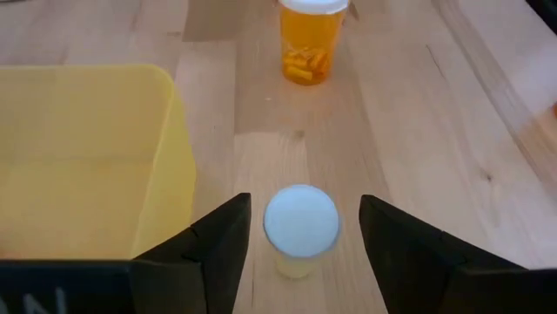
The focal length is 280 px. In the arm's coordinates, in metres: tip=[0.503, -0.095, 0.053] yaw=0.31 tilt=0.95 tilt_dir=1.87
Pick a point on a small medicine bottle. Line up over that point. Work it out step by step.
Small medicine bottle: pixel (299, 224)
Going straight down, the gripper lands at: (307, 209)
Offset right in the picture ≈ -0.003 m
Offset up in the picture ≈ -0.010 m
Picture right, in the arm's axes = (cos(yaw), sin(yaw)) = (cos(0.31), sin(0.31)) = (0.952, 0.305)
Picture up, in the arm's axes = (-sin(yaw), cos(yaw)) = (-0.305, 0.952)
Move = offset right * picture right + offset up * picture up = -0.003 * (0.952, 0.305) + (-0.010) * (-0.305, 0.952) = (0.000, -0.010) m
Target = tip + move = (0.503, -0.095) + (0.000, -0.010) = (0.503, -0.105) m
Length of the move = sqrt(0.000^2 + (-0.010)^2) = 0.010 m
Already lined up (within 0.02 m)? 0.010 < 0.02, so yes
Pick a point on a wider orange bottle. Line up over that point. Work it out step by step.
Wider orange bottle: pixel (314, 39)
Going straight down, the gripper lands at: (307, 209)
Offset right in the picture ≈ 0.011 m
Offset up in the picture ≈ 0.120 m
Picture right, in the arm's axes = (cos(yaw), sin(yaw)) = (cos(0.31), sin(0.31)) = (0.952, 0.305)
Picture up, in the arm's axes = (-sin(yaw), cos(yaw)) = (-0.305, 0.952)
Move = offset right * picture right + offset up * picture up = 0.011 * (0.952, 0.305) + 0.120 * (-0.305, 0.952) = (-0.026, 0.118) m
Target = tip + move = (0.503, -0.095) + (-0.026, 0.118) = (0.477, 0.023) m
Length of the move = sqrt((-0.026)^2 + 0.118^2) = 0.121 m
Already lined up (within 0.02 m)? 0.121 >= 0.02, so no
